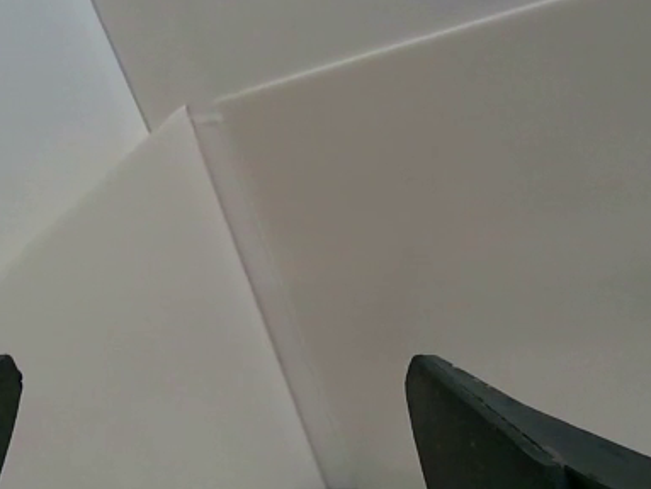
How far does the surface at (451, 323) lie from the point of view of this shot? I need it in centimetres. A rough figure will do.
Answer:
Approx. 72 centimetres
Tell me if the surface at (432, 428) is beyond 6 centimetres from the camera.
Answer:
Yes
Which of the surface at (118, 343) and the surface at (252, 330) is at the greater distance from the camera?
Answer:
The surface at (252, 330)
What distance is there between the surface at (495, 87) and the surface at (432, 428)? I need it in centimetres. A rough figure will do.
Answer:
Approx. 50 centimetres
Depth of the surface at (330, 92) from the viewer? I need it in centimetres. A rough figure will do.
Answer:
Approx. 63 centimetres
